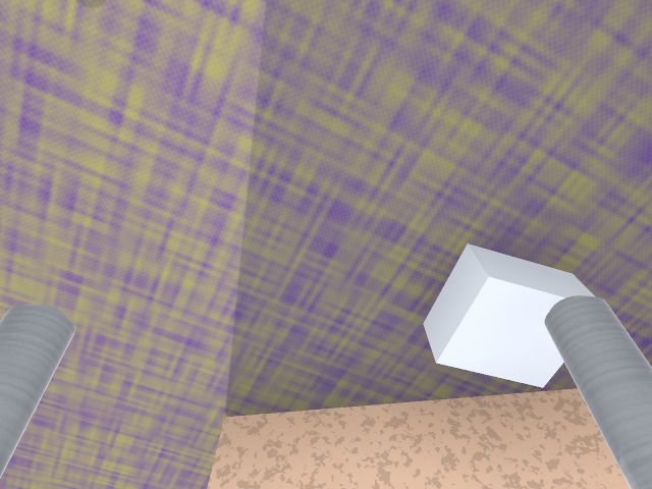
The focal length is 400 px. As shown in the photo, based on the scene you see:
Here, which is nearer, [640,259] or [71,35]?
[71,35]

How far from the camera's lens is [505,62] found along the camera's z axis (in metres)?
0.095

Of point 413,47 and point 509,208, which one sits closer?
point 413,47

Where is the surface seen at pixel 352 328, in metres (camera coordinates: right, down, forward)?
(0.009, 0.028, 0.134)

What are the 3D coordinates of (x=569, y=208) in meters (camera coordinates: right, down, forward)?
(0.068, -0.010, 0.113)

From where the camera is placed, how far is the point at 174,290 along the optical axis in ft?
0.414

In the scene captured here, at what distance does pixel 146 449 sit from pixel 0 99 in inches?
5.37

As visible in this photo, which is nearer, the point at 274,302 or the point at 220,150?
the point at 220,150

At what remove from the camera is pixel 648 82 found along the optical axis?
97 mm

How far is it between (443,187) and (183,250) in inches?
3.01

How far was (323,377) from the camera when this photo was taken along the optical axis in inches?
5.72

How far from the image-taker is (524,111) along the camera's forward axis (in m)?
0.100

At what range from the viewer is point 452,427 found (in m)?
0.140

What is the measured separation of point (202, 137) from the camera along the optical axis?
0.337 feet

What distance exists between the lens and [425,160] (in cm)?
10.6

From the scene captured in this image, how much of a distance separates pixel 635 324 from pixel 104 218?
0.557 feet

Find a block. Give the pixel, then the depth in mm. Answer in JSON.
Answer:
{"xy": [499, 316], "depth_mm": 110}

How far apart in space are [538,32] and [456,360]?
8.7 centimetres
